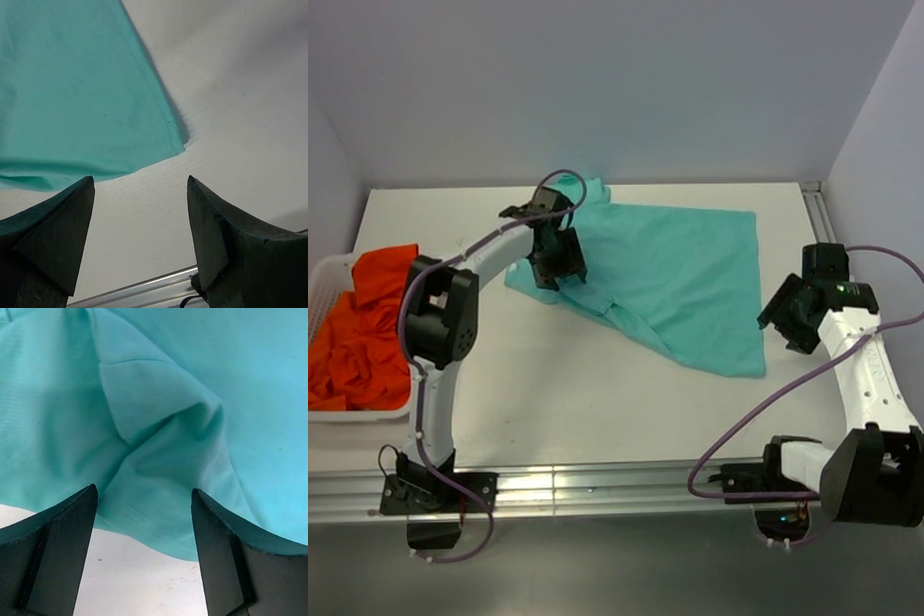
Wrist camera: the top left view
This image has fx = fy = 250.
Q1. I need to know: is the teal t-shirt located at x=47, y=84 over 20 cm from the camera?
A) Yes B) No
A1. A

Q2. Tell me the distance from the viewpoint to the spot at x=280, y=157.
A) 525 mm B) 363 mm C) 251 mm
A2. C

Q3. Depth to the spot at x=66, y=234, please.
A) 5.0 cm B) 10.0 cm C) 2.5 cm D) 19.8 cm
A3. B

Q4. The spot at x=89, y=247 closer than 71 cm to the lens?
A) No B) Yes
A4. B

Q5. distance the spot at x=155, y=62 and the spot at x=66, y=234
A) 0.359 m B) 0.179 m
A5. B

